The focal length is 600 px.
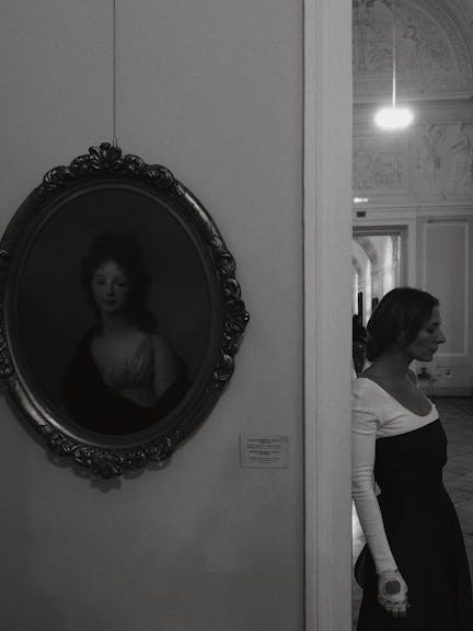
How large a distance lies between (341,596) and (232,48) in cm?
200

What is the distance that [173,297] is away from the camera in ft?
7.12

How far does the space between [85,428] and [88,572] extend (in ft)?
1.82

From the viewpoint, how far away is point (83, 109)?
7.38 ft

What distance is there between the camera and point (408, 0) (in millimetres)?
12931

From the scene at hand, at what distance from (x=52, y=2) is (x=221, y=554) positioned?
7.12 ft

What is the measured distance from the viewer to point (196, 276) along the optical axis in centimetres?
216

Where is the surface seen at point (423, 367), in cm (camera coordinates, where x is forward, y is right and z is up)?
(1282, 400, -111)

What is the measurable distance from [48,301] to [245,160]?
905 millimetres

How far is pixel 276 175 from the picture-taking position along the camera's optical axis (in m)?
2.15

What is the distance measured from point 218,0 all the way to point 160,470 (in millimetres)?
1741

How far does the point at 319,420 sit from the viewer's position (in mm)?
2137

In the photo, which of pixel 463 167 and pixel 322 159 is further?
pixel 463 167

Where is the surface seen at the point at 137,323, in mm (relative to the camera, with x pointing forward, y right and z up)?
(2194, -363, -30)

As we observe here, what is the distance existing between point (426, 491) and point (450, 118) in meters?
12.3

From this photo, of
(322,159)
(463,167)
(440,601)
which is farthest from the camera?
(463,167)

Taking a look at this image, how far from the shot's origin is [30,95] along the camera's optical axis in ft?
7.48

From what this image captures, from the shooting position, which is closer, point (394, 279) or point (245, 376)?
point (245, 376)

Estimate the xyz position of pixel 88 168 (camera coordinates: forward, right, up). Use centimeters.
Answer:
(216, -54, 54)

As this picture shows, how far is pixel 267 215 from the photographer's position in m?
2.16

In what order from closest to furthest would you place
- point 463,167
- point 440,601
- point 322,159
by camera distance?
point 322,159, point 440,601, point 463,167

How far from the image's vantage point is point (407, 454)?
2459 millimetres

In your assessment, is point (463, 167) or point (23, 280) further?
point (463, 167)
